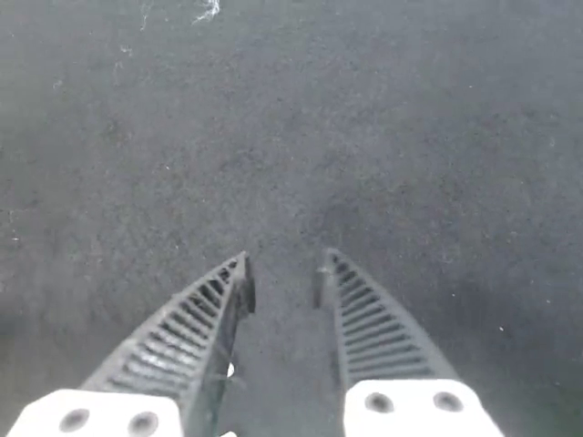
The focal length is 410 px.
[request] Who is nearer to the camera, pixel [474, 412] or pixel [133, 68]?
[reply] Pixel [474, 412].
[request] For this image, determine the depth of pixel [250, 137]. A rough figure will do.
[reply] Around 0.21 m.
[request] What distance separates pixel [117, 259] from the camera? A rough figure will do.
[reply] Around 0.21 m.
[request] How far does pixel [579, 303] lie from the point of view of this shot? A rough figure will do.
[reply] Around 0.15 m.
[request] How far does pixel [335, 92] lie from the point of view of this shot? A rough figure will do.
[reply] Around 0.21 m.
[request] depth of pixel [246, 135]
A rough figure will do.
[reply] Around 0.21 m.
